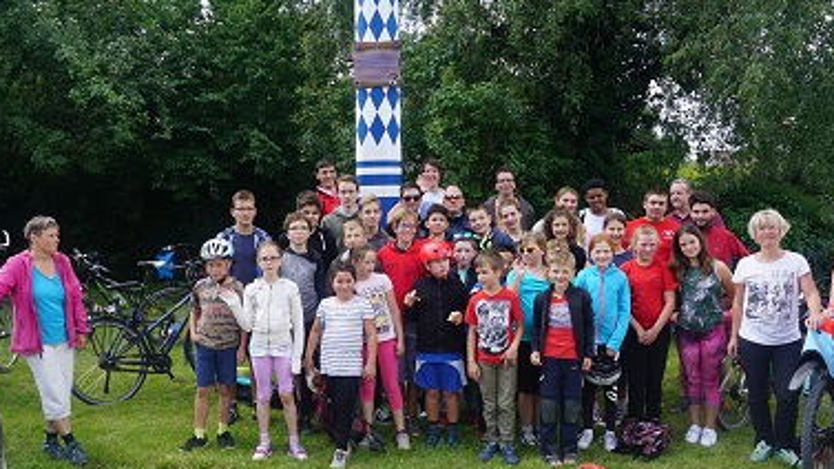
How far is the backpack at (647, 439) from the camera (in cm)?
639.1
